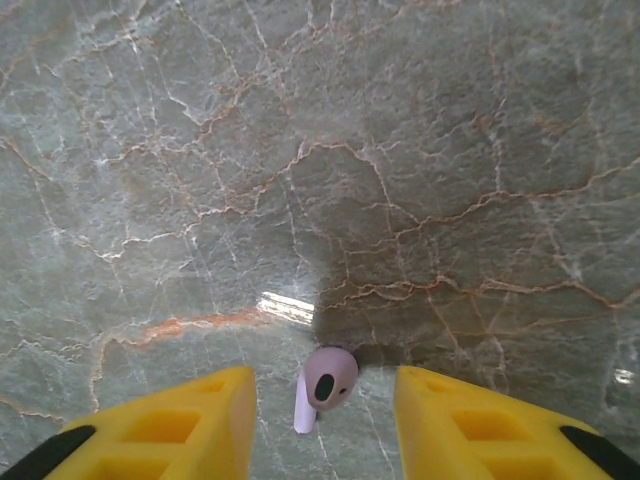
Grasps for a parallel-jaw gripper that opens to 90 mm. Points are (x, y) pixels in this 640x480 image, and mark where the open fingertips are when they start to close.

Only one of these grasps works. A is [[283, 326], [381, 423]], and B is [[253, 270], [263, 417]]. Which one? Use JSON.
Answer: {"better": "A", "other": "misses"}

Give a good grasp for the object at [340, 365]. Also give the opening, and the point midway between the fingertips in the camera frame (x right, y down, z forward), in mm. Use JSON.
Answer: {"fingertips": [[330, 310], [338, 422]], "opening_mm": 32, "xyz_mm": [3, 34, 100]}

